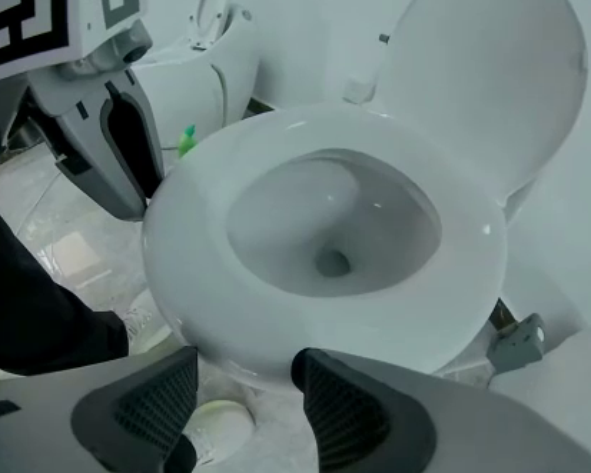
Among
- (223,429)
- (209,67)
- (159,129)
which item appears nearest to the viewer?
(223,429)

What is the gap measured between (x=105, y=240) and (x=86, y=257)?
0.086 metres

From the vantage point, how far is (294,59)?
2.915 ft

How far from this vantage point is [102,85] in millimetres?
86

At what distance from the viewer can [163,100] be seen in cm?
69.2

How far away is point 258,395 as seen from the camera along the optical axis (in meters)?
0.400

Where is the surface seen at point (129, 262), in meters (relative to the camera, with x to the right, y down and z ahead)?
(-0.496, 0.076, 0.534)

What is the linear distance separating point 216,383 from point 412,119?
0.669 m

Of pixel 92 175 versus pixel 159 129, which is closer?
pixel 92 175

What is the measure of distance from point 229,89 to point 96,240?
806 mm

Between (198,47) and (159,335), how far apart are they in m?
1.175

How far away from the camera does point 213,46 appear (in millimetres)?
647

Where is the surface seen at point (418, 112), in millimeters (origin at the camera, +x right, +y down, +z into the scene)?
(238, -230, 371)

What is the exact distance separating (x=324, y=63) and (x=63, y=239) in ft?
4.072

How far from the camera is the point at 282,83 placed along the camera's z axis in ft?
3.321

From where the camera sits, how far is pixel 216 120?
881 mm

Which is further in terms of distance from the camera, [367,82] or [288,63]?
[288,63]

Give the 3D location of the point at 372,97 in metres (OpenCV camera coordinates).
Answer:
(0.165, -0.278, 0.406)

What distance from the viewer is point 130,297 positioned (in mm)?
475

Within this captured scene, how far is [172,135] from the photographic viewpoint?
0.846m

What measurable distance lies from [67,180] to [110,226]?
18.63 inches

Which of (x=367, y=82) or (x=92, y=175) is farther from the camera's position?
(x=367, y=82)

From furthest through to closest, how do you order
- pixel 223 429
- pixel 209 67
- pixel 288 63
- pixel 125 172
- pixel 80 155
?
pixel 288 63
pixel 209 67
pixel 223 429
pixel 125 172
pixel 80 155
